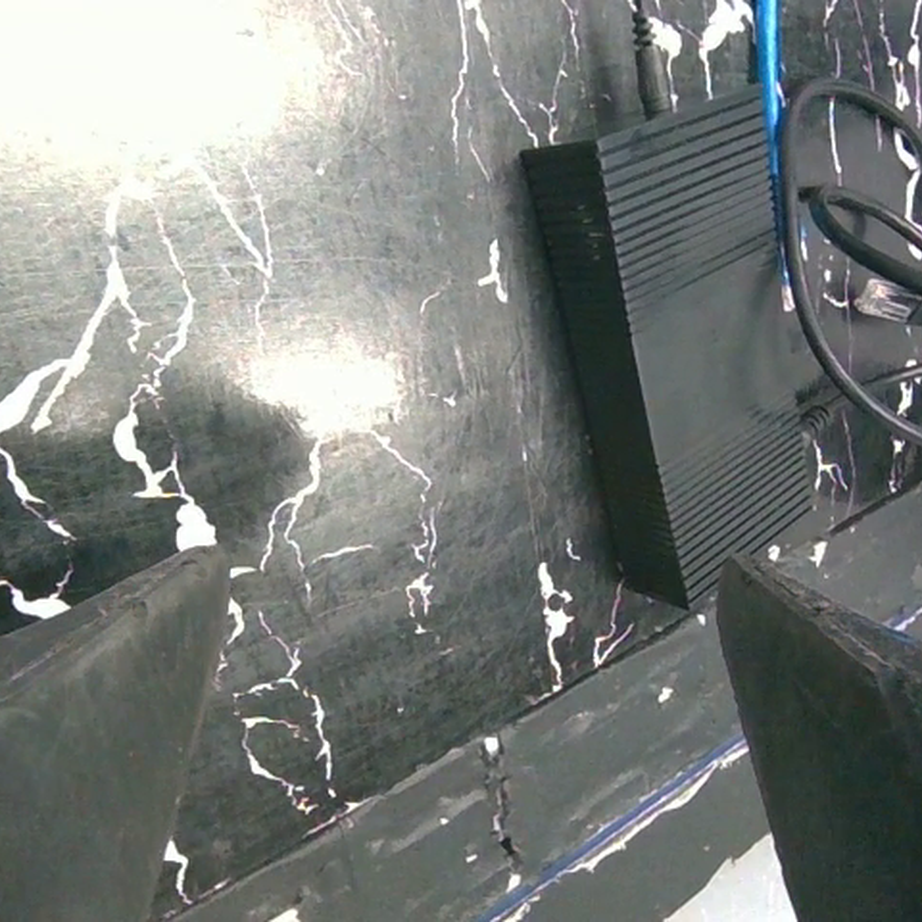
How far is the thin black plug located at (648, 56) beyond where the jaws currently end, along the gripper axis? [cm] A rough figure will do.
15 centimeters.

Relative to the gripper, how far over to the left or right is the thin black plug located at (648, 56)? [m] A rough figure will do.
Right 0.05 meters.

